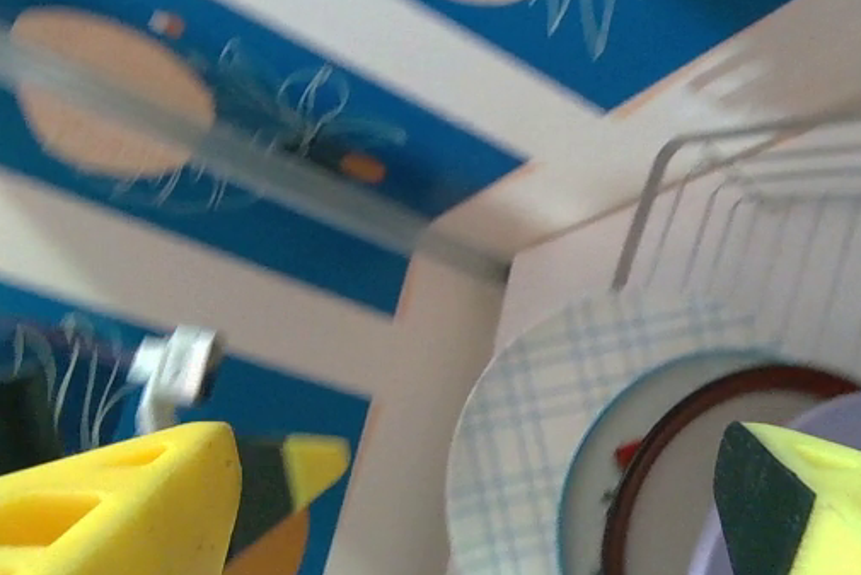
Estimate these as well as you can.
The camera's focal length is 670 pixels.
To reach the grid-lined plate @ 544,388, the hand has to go right.
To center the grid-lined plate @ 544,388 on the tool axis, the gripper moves 2 in right and 9 in down.
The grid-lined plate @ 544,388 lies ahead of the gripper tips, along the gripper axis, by 11 in.
